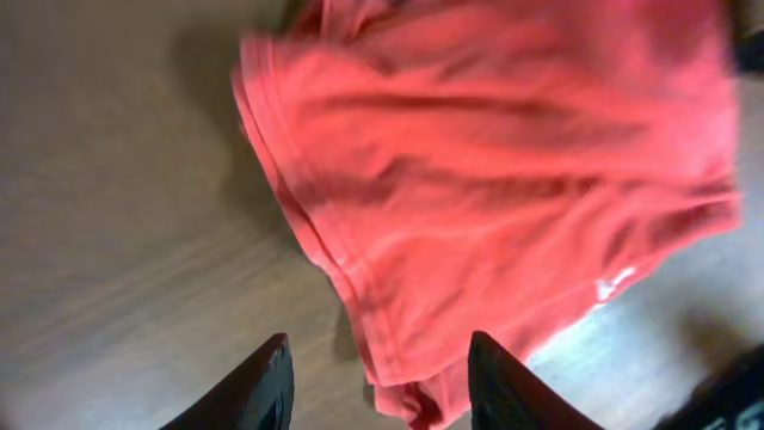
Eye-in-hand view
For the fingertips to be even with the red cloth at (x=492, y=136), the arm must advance 16.5 cm.
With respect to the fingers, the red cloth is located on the right.
